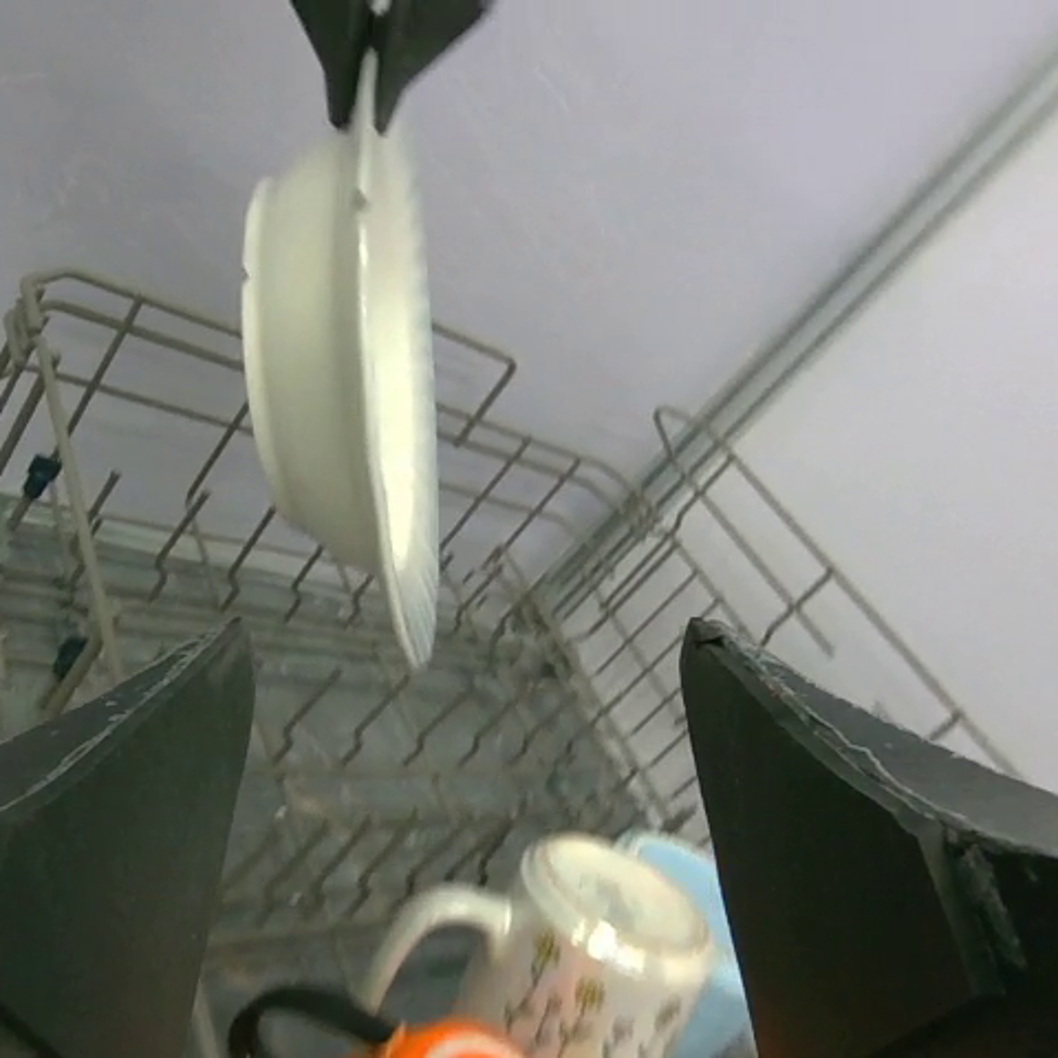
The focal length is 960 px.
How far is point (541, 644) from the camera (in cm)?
79.1
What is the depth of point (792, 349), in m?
0.749
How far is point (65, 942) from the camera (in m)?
0.081
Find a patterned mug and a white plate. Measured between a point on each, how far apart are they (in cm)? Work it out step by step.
Patterned mug: pixel (587, 970), depth ≈ 34.8 cm
White plate: pixel (333, 292), depth ≈ 25.2 cm
Gap in the image plane ≈ 23.8 cm
Depth gap = 34.8 − 25.2 = 9.6 cm
Straight-line distance = √(gap in the image plane² + depth gap²) = √(23.8² + 9.6²) = 25.7 cm
